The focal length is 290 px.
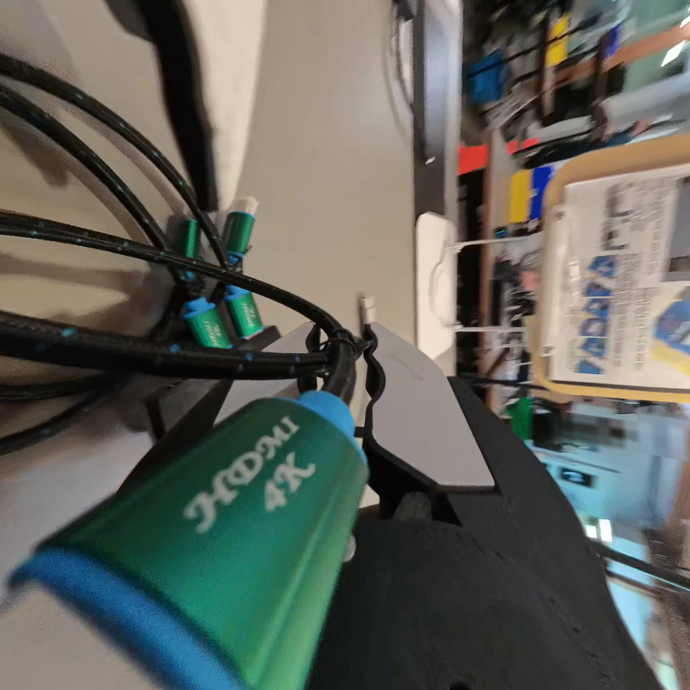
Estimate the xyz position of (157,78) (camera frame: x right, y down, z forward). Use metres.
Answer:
(-0.097, -0.138, 0.150)

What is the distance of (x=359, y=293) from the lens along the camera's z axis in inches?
12.27

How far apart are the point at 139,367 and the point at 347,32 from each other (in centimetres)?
35.7

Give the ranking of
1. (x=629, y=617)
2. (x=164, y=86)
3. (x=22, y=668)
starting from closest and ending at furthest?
(x=22, y=668)
(x=164, y=86)
(x=629, y=617)

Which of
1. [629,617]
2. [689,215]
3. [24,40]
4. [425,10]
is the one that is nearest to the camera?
[24,40]

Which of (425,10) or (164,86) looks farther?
(425,10)

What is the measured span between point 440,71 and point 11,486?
0.624m

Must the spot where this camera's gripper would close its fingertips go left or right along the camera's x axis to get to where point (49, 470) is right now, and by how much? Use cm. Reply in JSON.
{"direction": "left", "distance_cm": 13.3}

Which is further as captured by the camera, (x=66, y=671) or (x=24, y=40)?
(x=24, y=40)

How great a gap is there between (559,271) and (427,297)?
18.3 cm

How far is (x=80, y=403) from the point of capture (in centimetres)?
12.8

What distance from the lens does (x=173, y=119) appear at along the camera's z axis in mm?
64

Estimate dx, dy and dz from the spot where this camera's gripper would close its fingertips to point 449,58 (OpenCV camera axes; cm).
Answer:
(16.5, -44.0, 30.9)

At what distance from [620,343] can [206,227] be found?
1.739 ft

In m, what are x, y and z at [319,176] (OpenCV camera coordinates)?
(-0.022, -0.145, 0.250)

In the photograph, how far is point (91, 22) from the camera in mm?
128

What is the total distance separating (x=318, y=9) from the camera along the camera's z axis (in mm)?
232

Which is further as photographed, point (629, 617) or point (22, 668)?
point (629, 617)

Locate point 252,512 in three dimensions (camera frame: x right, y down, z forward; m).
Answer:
(-0.013, 0.024, 0.041)

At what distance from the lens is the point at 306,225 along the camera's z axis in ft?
0.794

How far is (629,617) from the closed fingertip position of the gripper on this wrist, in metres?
8.307

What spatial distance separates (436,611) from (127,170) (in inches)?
7.95

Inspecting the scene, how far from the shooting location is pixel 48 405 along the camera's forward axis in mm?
129

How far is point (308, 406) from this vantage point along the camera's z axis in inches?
2.39

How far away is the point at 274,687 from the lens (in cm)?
3.4

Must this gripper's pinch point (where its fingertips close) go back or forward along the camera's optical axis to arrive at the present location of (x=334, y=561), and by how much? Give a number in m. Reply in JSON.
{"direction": "back", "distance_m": 0.100}

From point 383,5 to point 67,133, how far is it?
365 mm
